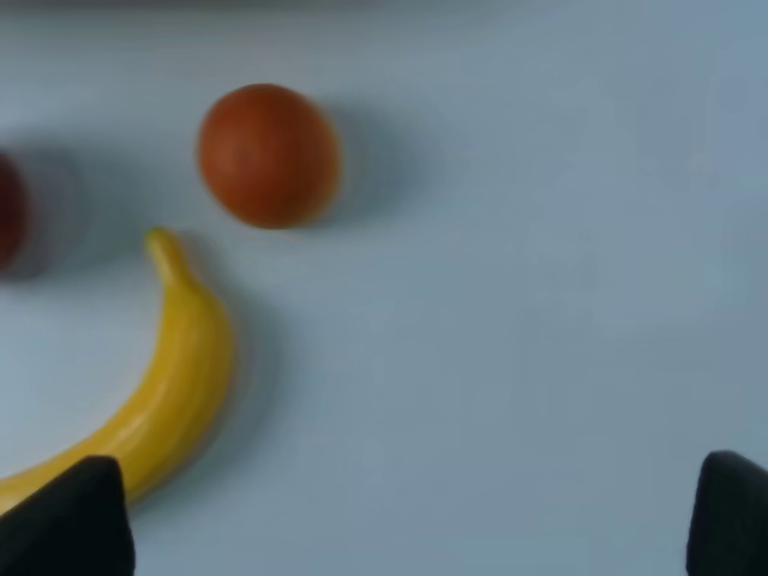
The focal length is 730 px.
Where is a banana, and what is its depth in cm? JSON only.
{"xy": [161, 425], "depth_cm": 33.8}
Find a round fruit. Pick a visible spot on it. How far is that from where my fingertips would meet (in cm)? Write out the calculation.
Where the fingertips would meet: pixel (402, 471), depth ≈ 12.0 cm
Round fruit: pixel (268, 147), depth ≈ 32.8 cm
Forward = object depth − fingertip depth = 32.8 − 12.0 = 20.8 cm
Right of the fingertips ≈ -5.6 cm
Down from the fingertips ≈ -9.4 cm
Distance = √(forward² + right² + down²) = √(20.8² + (-5.6)² + (-9.4)²) = 23.5 cm
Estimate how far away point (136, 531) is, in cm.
36.7
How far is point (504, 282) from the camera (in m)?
0.384
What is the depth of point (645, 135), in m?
0.393
